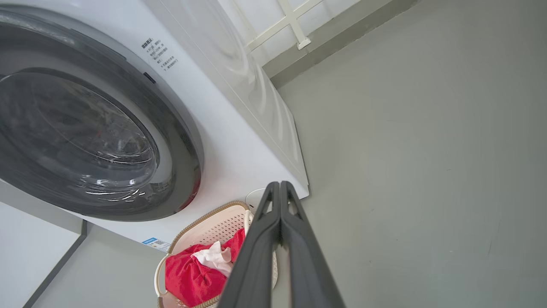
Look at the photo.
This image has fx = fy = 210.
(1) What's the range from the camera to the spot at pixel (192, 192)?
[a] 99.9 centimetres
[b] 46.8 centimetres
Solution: [b]
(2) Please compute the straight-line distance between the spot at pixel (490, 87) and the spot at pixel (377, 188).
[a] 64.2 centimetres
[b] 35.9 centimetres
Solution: [b]
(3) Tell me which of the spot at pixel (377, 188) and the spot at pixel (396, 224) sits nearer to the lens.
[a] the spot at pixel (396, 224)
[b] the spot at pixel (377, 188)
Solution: [a]
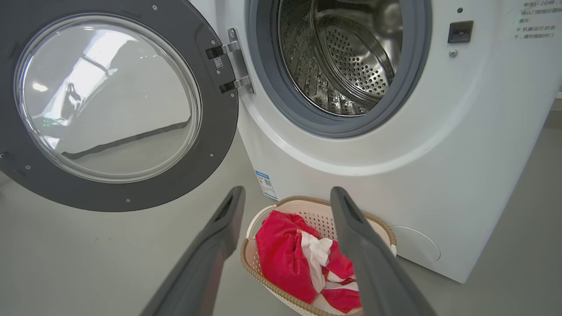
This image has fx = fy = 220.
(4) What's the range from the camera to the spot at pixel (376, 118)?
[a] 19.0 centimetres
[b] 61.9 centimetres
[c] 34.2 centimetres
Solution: [c]
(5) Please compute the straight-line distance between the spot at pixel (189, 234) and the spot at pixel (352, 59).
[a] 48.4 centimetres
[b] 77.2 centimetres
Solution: [b]
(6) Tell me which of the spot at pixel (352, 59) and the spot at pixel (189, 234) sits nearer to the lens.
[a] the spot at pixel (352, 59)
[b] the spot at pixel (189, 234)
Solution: [a]
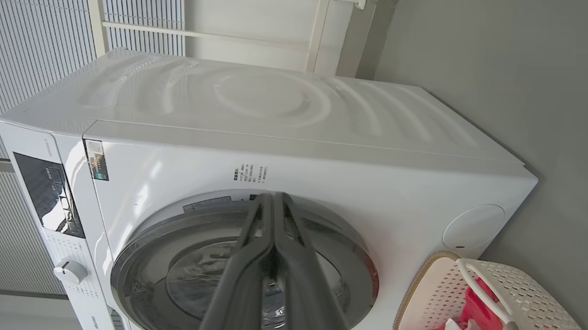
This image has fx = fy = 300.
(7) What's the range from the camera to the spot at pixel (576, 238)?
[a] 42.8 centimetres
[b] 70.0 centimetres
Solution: [a]
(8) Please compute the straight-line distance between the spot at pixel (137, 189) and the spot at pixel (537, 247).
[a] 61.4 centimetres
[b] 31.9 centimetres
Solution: [a]
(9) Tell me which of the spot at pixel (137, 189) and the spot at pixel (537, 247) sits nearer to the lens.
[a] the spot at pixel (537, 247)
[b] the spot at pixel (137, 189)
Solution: [b]
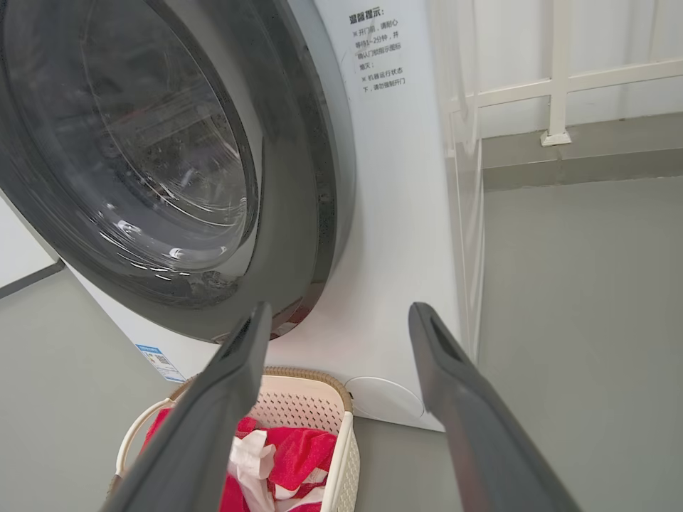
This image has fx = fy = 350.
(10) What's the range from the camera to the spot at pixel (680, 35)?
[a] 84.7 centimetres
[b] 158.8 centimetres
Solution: [a]
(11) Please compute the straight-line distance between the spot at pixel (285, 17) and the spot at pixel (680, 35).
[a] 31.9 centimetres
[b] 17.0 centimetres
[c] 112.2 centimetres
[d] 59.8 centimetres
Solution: [c]
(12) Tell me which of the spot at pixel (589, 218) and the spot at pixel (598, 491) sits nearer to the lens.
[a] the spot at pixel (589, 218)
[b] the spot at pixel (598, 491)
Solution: [b]
